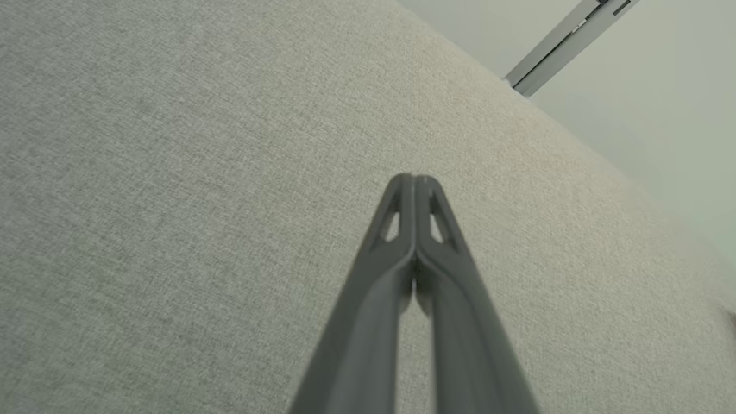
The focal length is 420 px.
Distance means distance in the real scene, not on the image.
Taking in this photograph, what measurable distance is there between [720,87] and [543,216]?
2.370ft

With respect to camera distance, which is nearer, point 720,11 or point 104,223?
point 104,223

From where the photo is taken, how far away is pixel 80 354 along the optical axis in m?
0.167

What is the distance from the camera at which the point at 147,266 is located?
0.187 m

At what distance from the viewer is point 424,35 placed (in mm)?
435

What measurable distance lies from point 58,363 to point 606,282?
36.5 centimetres

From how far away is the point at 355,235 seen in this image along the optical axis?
0.243 metres

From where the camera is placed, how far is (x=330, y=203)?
24.4 cm

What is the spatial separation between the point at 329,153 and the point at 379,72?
0.110 meters

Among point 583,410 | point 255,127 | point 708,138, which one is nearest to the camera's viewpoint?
point 255,127

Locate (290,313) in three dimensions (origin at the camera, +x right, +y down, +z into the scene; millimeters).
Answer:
(-36, 50, 208)

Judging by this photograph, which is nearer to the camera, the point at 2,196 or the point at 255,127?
the point at 2,196

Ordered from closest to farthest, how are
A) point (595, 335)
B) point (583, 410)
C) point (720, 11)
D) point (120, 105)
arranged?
1. point (120, 105)
2. point (583, 410)
3. point (595, 335)
4. point (720, 11)

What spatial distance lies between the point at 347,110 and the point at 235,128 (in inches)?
3.24

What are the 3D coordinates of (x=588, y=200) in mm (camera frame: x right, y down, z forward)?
(226, -6, 412)

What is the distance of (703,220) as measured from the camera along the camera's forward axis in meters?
0.966

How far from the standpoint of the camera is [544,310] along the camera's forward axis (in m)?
0.291

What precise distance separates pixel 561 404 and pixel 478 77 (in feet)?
1.078

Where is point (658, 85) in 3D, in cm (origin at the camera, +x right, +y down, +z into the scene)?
(58.9, -24.3, 77.7)

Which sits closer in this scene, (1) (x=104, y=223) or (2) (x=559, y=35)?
(1) (x=104, y=223)

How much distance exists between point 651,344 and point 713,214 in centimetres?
86.7

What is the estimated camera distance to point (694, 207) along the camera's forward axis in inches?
37.39

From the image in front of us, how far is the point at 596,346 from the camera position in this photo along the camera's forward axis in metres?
0.301
